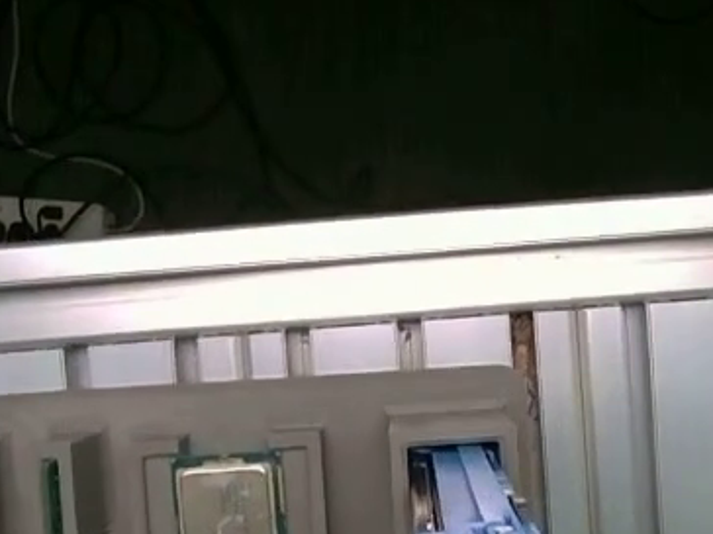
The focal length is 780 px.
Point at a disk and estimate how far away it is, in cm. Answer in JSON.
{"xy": [473, 517], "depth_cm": 16.1}
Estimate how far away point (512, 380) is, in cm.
26.9
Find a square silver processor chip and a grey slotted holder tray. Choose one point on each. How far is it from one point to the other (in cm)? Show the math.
Square silver processor chip: pixel (228, 509), depth ≈ 25.6 cm
Grey slotted holder tray: pixel (357, 401), depth ≈ 26.8 cm
Offset across the image ≈ 5.4 cm
Depth offset = 26.8 - 25.6 = 1.2 cm
Straight-line distance = sqrt(offset across the image^2 + depth offset^2) = sqrt(5.4^2 + 1.2^2) = 5.5 cm
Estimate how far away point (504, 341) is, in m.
0.275
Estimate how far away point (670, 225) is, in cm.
27.3
